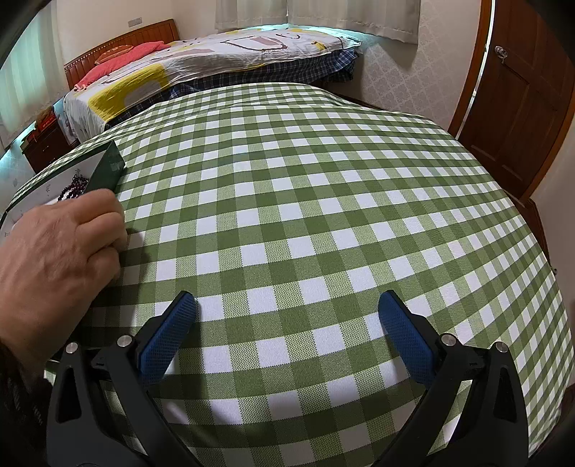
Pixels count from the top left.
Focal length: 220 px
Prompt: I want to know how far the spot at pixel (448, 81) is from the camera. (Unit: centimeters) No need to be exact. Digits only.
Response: 83

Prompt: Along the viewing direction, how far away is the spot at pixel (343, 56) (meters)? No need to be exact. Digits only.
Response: 0.93

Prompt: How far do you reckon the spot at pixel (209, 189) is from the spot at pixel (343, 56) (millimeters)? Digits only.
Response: 1282

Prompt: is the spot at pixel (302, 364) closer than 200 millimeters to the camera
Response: Yes.

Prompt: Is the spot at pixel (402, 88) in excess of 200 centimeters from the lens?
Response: No.

